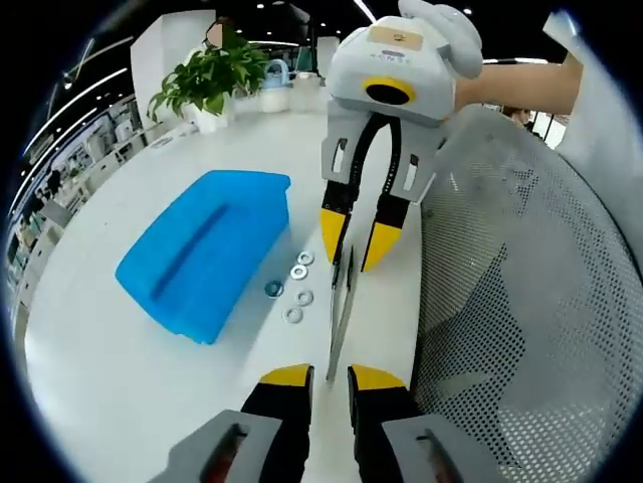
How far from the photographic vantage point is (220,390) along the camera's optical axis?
0.396 ft

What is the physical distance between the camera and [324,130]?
0.430 meters

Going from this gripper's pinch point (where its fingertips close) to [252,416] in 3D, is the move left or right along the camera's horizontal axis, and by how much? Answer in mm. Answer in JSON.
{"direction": "left", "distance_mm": 33}

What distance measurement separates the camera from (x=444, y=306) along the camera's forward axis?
189 mm

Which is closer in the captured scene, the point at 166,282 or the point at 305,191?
the point at 166,282

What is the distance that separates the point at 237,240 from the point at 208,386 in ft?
0.382

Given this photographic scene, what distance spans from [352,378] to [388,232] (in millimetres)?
105

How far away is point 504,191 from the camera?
169 mm

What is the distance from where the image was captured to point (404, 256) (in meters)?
0.201

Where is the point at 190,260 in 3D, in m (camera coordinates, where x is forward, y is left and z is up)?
(0.190, 0.154, 0.002)

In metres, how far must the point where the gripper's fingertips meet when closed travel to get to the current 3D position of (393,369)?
0.049

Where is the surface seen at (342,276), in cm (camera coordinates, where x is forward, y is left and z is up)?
(18.6, -0.7, -1.3)

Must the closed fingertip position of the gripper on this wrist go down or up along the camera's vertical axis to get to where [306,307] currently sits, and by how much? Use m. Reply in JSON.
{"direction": "up", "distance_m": 0.022}

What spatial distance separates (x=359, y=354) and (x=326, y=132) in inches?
17.92

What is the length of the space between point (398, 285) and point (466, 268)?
8.3 centimetres

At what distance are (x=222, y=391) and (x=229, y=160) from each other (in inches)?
15.20

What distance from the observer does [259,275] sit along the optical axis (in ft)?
0.607

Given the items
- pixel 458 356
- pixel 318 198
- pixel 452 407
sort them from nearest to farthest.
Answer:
pixel 452 407 < pixel 458 356 < pixel 318 198

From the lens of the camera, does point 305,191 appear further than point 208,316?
Yes

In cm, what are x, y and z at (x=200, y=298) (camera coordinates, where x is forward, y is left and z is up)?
(11.7, 8.7, -2.4)

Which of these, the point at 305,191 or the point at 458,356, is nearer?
the point at 458,356

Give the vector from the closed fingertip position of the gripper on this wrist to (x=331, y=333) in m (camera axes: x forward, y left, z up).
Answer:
(0.038, 0.005, 0.004)

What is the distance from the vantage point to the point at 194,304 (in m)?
0.112

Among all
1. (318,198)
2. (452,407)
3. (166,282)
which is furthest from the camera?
(318,198)

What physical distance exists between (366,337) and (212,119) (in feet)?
2.346

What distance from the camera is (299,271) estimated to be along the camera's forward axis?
0.618 feet

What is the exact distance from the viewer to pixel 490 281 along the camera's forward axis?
0.161 meters
